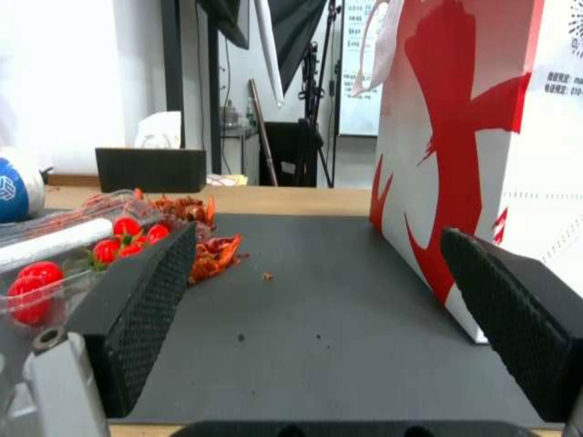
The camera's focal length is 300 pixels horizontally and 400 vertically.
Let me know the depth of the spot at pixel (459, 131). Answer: 25.1cm
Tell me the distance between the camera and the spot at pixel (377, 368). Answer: 22.0cm
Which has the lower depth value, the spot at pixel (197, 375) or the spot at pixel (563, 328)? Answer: The spot at pixel (563, 328)
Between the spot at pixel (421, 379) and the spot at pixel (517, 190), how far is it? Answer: 12.6cm
